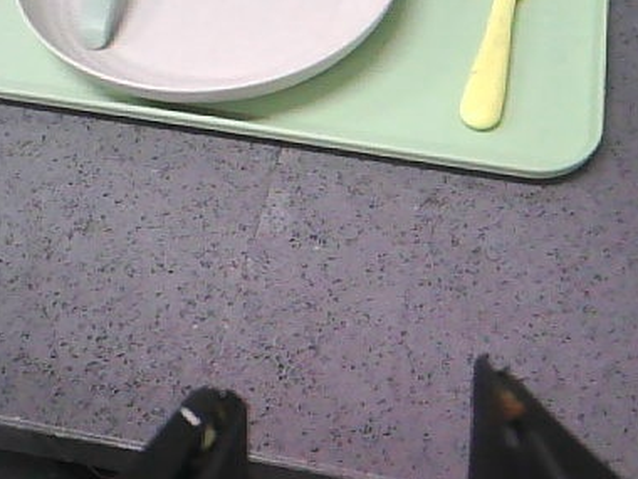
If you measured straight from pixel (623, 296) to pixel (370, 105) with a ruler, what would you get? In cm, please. 16.5 centimeters.
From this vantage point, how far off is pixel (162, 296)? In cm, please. 39.2 centimeters.
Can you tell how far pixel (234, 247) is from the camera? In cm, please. 40.5 centimeters.
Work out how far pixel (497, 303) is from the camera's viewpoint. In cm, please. 38.2 centimeters.
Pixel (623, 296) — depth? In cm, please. 38.0 centimeters.
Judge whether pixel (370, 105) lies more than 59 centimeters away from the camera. No.
